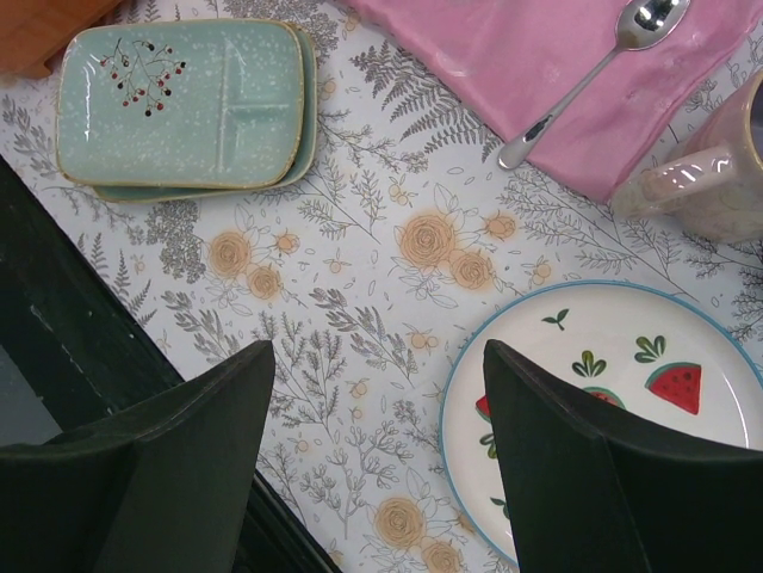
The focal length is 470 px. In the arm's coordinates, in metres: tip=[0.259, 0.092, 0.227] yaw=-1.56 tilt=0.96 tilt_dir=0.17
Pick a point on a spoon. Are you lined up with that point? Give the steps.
Spoon: pixel (647, 20)
Going straight down, the gripper lands at: (444, 335)
Error right in the picture ≈ 0.143 m
Error up in the picture ≈ 0.212 m
Picture right, in the arm's axes = (cos(yaw), sin(yaw)) = (cos(-1.56), sin(-1.56)) = (0.011, -1.000)
Picture up, in the arm's axes = (-sin(yaw), cos(yaw)) = (1.000, 0.011)
Move = error right × picture right + error up × picture up = 0.143 × (0.011, -1.000) + 0.212 × (1.000, 0.011) = (0.214, -0.141) m
New position = tip + move = (0.259, 0.092) + (0.214, -0.141) = (0.473, -0.049) m
Length of the move = √(0.214² + (-0.141)²) = 0.256 m
Lined up (within 0.02 m)? 0.256 ≥ 0.02, so no
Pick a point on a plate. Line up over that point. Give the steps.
Plate: pixel (171, 104)
Going straight down, the gripper lands at: (444, 335)
Error right in the picture ≈ -0.223 m
Error up in the picture ≈ 0.193 m
Picture right, in the arm's axes = (cos(yaw), sin(yaw)) = (cos(-1.56), sin(-1.56)) = (0.011, -1.000)
Picture up, in the arm's axes = (-sin(yaw), cos(yaw)) = (1.000, 0.011)
Move = error right × picture right + error up × picture up = -0.223 × (0.011, -1.000) + 0.193 × (1.000, 0.011) = (0.191, 0.225) m
New position = tip + move = (0.259, 0.092) + (0.191, 0.225) = (0.450, 0.317) m
Length of the move = √(0.191² + 0.225²) = 0.295 m
Already lined up (within 0.02 m)? 0.295 ≥ 0.02, so no
